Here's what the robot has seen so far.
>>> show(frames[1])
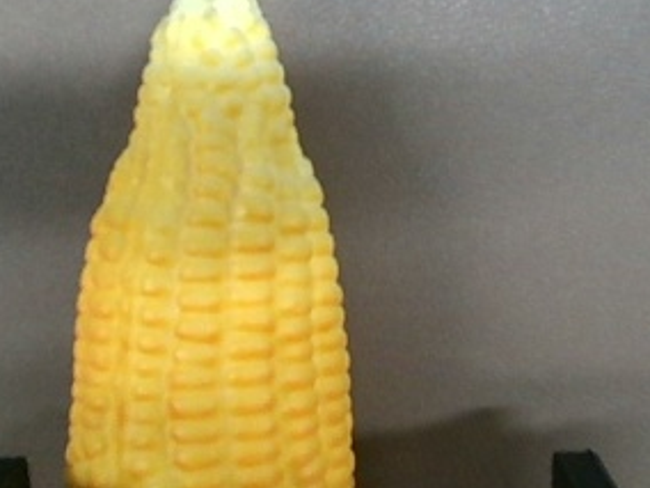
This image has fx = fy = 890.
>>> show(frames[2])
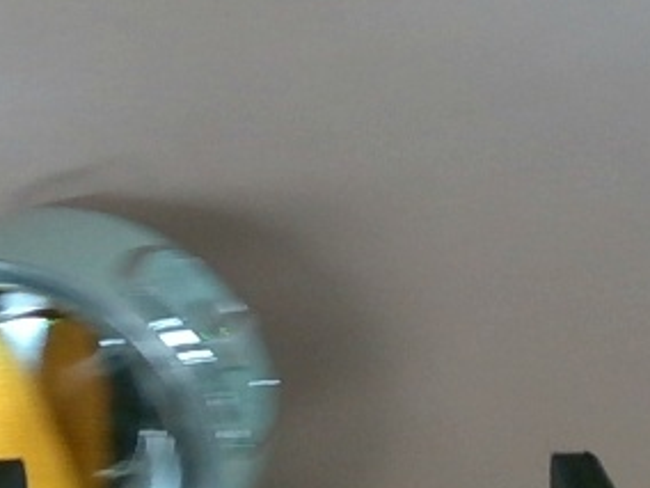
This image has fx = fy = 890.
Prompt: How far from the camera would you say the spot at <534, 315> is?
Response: 549 mm

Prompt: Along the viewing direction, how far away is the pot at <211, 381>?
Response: 480 mm

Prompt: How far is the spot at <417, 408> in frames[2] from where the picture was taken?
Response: 570 mm

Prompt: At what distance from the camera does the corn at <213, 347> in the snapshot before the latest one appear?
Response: 126 mm

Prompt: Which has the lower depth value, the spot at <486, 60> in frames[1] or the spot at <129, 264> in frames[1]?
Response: the spot at <129, 264> in frames[1]

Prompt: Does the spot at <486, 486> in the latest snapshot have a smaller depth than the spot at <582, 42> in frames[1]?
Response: no

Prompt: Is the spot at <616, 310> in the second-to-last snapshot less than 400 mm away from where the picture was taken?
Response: yes

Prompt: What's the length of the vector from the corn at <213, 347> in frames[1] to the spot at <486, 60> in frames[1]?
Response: 69 mm

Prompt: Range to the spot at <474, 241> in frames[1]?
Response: 160 mm

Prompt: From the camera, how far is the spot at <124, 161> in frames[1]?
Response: 134 mm

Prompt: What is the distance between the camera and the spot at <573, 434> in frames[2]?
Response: 563 mm

